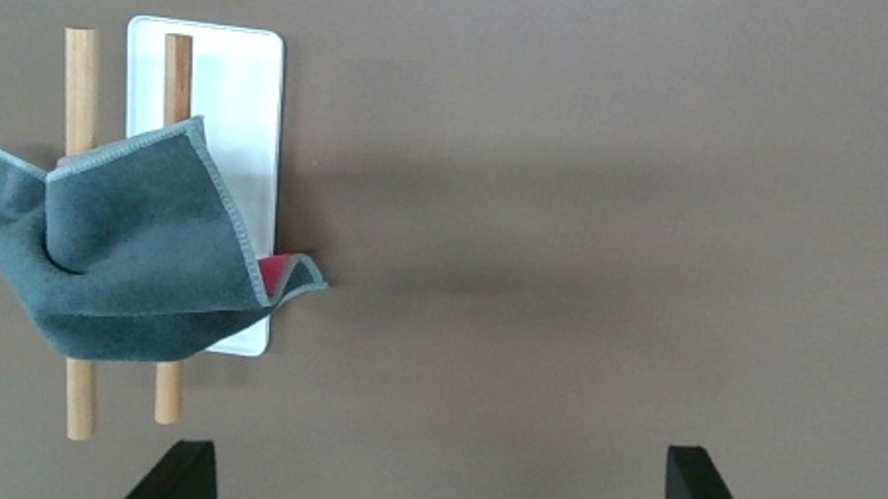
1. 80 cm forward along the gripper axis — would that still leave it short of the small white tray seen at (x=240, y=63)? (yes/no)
no
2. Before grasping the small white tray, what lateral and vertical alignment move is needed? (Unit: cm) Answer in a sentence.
Pointing the fingers straight at the small white tray calls for a shift of 16.5 cm left and 10.4 cm up.
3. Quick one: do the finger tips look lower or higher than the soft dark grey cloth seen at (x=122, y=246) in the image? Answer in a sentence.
In the image, the finger tips appear lower than the soft dark grey cloth seen at (x=122, y=246).
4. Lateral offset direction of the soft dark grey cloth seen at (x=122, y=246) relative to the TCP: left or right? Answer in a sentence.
To grasp the soft dark grey cloth, the jaws have to slide left.
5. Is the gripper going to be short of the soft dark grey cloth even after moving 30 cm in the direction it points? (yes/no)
no
